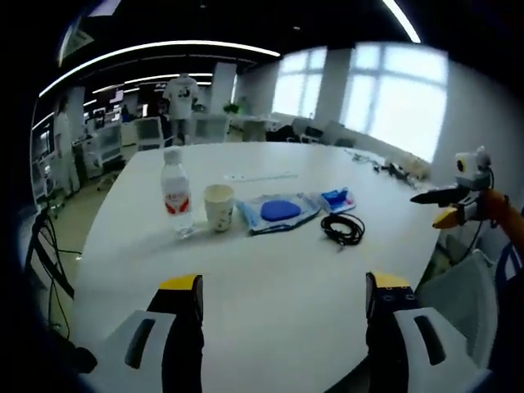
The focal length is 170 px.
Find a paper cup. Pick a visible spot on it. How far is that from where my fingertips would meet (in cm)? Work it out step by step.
Where the fingertips would meet: pixel (276, 269), depth ≈ 12.4 cm
Paper cup: pixel (219, 207), depth ≈ 30.7 cm
Forward = object depth - fingertip depth = 30.7 - 12.4 = 18.3 cm
Right of the fingertips ≈ -10.7 cm
Down from the fingertips ≈ -4.1 cm
Total distance = √(forward² + right² + down²) = √(18.3² + (-10.7)² + (-4.1)²) = 21.6 cm
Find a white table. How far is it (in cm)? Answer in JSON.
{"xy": [270, 270], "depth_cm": 28.5}
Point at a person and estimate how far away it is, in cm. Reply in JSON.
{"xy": [182, 102], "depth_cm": 191.0}
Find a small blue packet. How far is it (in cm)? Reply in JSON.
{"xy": [338, 199], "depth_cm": 52.6}
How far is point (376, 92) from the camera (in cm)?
198.5
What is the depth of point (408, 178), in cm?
98.8
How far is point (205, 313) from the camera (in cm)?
19.2
